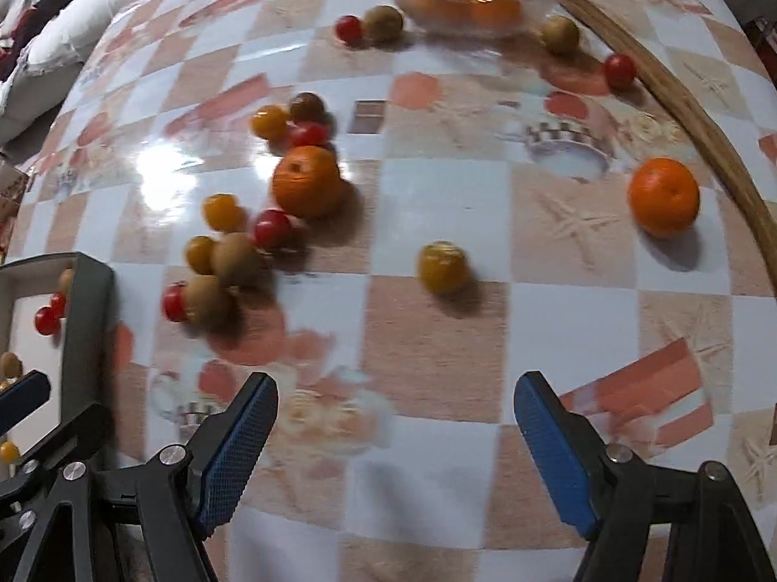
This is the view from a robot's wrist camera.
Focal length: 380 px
How wide is the yellow tomato from the gripper's point of view?
2.1 centimetres

How much distance lies between the yellow tomato at column 441, row 266 and the lone orange at column 663, row 196, point to point?
1. 35.0 centimetres
2. 63.0 centimetres
3. 10.8 centimetres
4. 19.4 centimetres
3.

